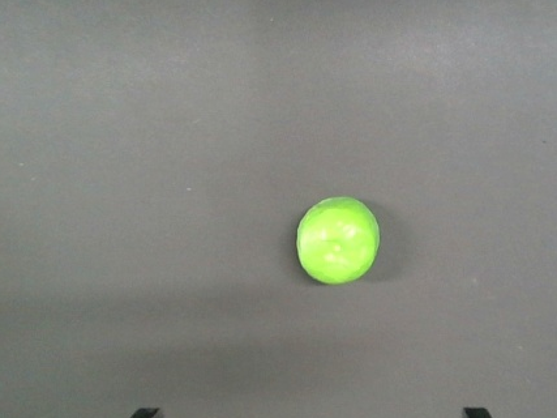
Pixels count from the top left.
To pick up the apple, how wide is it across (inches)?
2.8 in

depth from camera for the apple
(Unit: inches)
16.6 in

